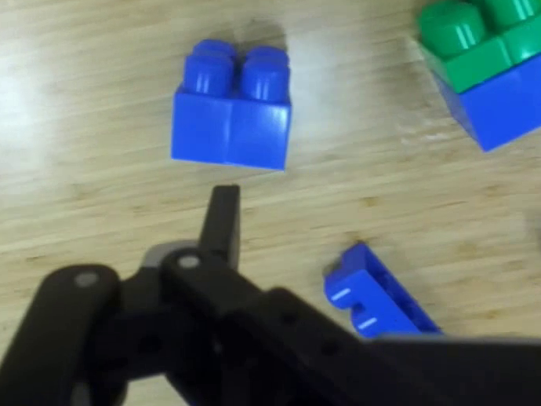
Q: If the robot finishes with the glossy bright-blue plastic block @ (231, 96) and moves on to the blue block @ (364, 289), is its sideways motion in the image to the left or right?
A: Right.
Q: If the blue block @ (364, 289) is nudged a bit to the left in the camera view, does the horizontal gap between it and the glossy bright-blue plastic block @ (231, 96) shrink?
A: Yes.
